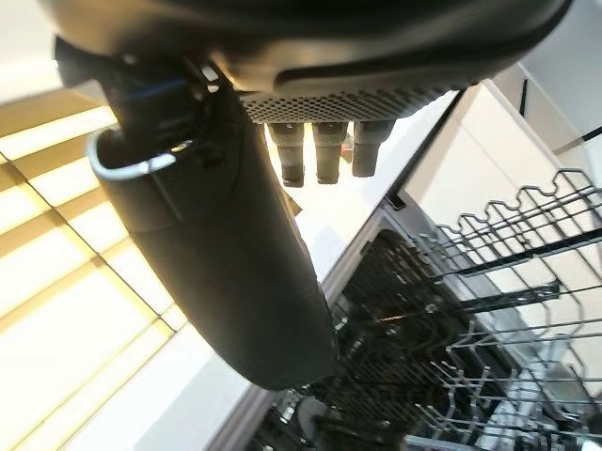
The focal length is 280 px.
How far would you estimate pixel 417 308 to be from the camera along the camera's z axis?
0.54 m

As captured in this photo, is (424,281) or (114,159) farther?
(424,281)

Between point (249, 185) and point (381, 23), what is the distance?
0.120 ft

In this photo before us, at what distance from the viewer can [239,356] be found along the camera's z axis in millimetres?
75

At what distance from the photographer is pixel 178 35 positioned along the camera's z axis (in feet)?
0.15

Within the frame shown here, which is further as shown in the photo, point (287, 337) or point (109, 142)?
point (287, 337)

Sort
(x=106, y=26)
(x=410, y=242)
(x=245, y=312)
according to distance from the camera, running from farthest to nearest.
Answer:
(x=410, y=242)
(x=245, y=312)
(x=106, y=26)

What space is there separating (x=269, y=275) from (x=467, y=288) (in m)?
0.52

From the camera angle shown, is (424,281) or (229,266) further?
(424,281)

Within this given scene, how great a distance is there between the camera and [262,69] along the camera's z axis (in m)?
0.06

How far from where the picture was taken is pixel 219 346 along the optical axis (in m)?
0.07

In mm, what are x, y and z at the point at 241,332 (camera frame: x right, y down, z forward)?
(-14, 24, 70)

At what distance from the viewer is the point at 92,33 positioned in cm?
4.7

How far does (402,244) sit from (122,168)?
0.48 meters

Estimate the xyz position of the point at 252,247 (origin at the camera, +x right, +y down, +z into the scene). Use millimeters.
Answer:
(-10, 3, 62)

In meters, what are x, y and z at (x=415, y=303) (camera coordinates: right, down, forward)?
(0.219, 0.132, 0.540)

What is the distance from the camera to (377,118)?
0.09 meters

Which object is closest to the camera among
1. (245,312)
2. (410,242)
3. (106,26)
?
(106,26)

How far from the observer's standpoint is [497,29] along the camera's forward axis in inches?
1.94

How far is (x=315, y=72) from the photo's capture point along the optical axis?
59 mm

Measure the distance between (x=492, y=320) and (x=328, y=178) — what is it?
48.1 centimetres

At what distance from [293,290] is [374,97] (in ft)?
0.17

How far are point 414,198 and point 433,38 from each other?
0.49 m
